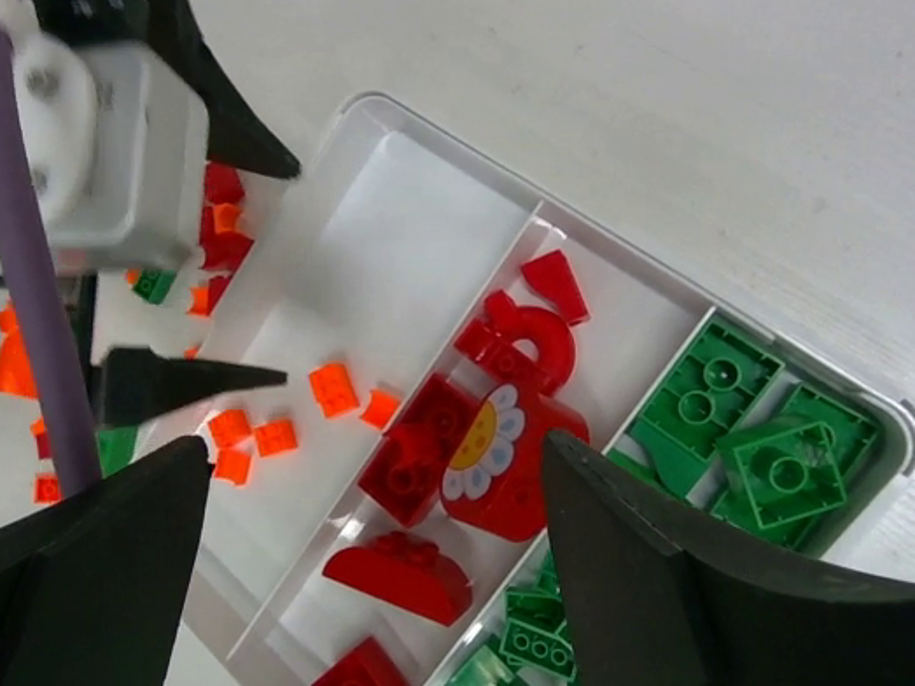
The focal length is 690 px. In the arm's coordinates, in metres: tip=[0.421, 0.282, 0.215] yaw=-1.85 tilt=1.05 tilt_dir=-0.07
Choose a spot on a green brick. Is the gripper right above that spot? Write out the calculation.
Green brick: at (485, 669)
Where the gripper would land: (502, 451)
Error right in the picture ≈ -0.018 m
Error up in the picture ≈ -0.094 m
Picture right, in the arm's axes = (cos(yaw), sin(yaw)) = (cos(-1.85), sin(-1.85)) = (-0.276, -0.961)
Picture up, in the arm's axes = (-sin(yaw), cos(yaw)) = (0.961, -0.276)
Move = error right * picture right + error up * picture up = -0.018 * (-0.276, -0.961) + (-0.094) * (0.961, -0.276) = (-0.085, 0.043) m
Target = tip + move = (0.421, 0.282) + (-0.085, 0.043) = (0.336, 0.325) m
Length of the move = sqrt((-0.085)^2 + 0.043^2) = 0.095 m
Lined up (within 0.02 m)? 0.095 >= 0.02, so no
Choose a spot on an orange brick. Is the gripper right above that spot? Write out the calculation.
Orange brick: at (228, 427)
Where the gripper would land: (502, 451)
Error right in the picture ≈ -0.154 m
Error up in the picture ≈ 0.014 m
Picture right, in the arm's axes = (cos(yaw), sin(yaw)) = (cos(-1.85), sin(-1.85)) = (-0.276, -0.961)
Picture up, in the arm's axes = (-sin(yaw), cos(yaw)) = (0.961, -0.276)
Move = error right * picture right + error up * picture up = -0.154 * (-0.276, -0.961) + 0.014 * (0.961, -0.276) = (0.056, 0.144) m
Target = tip + move = (0.421, 0.282) + (0.056, 0.144) = (0.477, 0.426) m
Length of the move = sqrt(0.056^2 + 0.144^2) = 0.155 m
Lined up (within 0.02 m)? 0.155 >= 0.02, so no
